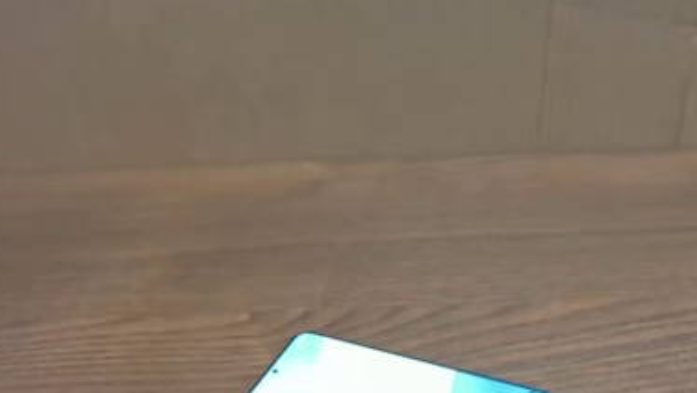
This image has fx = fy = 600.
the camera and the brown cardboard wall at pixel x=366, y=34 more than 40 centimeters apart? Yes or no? Yes
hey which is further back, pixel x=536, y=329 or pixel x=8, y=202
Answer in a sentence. Given pixel x=536, y=329 and pixel x=8, y=202, the farther one from the lens is pixel x=8, y=202.
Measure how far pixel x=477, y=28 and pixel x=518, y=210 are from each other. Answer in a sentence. In the real scene, pixel x=477, y=28 and pixel x=518, y=210 are separated by 18.2 centimeters, point to point.
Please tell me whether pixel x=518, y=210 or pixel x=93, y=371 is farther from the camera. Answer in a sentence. From the camera's viewpoint, the farther of pixel x=518, y=210 and pixel x=93, y=371 is pixel x=518, y=210.
